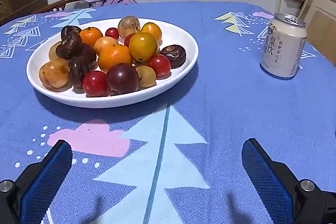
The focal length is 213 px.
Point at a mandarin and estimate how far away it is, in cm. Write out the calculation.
Pixel: (115, 56)
Opposite edges: (97, 62), (129, 52)
Apparent size = sqrt((129 - 97)^2 + (62 - 52)^2) = 34 px
Real size ≈ 4.4 cm
Depth = focal length * real size / apparent size = 213 * 4.4 / 34 = 27.6 cm
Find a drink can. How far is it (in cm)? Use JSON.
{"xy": [282, 45], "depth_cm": 26.8}
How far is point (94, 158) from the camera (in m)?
0.191
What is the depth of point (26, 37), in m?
0.464
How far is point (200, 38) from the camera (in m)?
0.411
